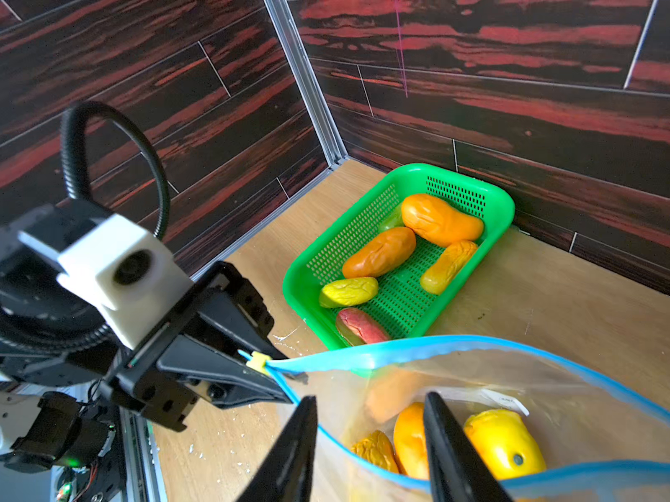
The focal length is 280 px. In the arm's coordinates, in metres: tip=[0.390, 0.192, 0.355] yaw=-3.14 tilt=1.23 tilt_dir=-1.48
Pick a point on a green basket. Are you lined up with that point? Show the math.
Green basket: at (406, 309)
Going straight down, the gripper lands at: (436, 497)
Offset right in the image ≈ -0.011 m
Offset up in the image ≈ 0.237 m
Image right, in the arm's axes = (cos(yaw), sin(yaw)) = (cos(-3.14), sin(-3.14)) = (-1.000, -0.002)
Image up, in the arm's axes = (-sin(yaw), cos(yaw)) = (0.002, -1.000)
Move = offset right × image right + offset up × image up = -0.011 × (-1.000, -0.002) + 0.237 × (0.002, -1.000) = (0.011, -0.237) m
Target = tip + move = (0.390, 0.192) + (0.011, -0.237) = (0.401, -0.045) m
Length of the move = √(0.011² + (-0.237)²) = 0.237 m
Lined up (within 0.02 m)? 0.237 ≥ 0.02, so no
